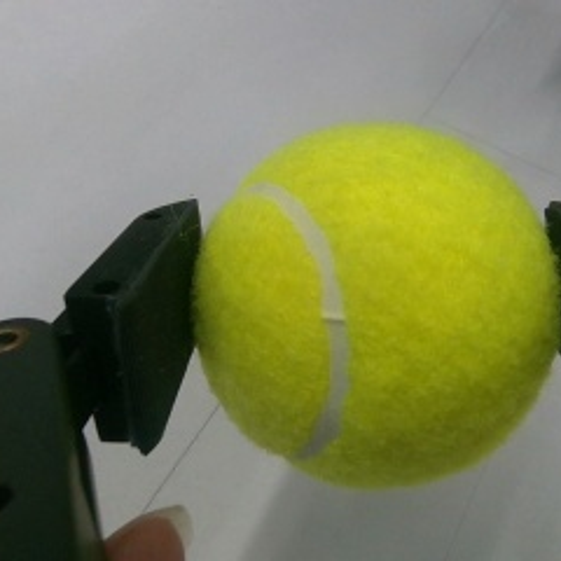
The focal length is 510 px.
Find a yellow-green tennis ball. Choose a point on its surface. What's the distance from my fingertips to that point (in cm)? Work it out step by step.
Where the fingertips would meet: at (361, 258), depth ≈ 10.8 cm
Yellow-green tennis ball: at (377, 281), depth ≈ 8.0 cm
Forward = object depth - fingertip depth = 8.0 - 10.8 = -2.8 cm
Right of the fingertips ≈ 0.1 cm
Down from the fingertips ≈ 0.5 cm
Distance = √(forward² + right² + down²) = √((-2.8)² + 0.1² + 0.5²) = 2.8 cm
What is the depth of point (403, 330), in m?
0.080
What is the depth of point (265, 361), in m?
0.086
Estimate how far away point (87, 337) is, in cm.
7.6
